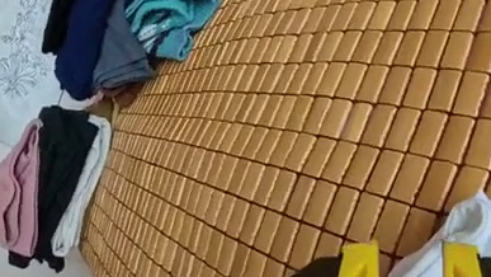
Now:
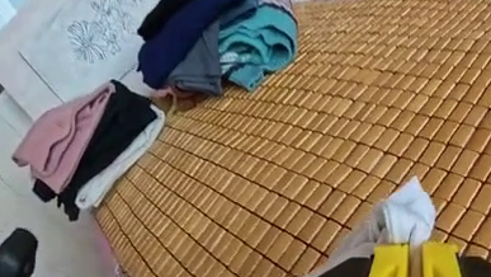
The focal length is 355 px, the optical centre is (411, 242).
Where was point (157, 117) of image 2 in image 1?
[100, 127]
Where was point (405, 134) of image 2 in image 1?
[375, 65]
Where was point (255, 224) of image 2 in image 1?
[221, 243]
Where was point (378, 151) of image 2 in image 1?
[344, 102]
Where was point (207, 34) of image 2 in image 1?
[113, 19]
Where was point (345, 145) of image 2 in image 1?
[300, 103]
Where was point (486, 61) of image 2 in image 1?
out of view
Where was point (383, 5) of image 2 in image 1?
out of view
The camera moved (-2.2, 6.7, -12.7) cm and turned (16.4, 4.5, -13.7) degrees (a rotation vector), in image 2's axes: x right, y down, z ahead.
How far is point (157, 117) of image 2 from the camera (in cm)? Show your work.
In image 1: (100, 127)
Lens distortion: too large to triangulate
Depth by eye ≈ 67.7 cm
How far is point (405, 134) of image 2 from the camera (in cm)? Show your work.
In image 1: (375, 65)
Lens distortion: too large to triangulate
Depth by eye ≈ 45.2 cm
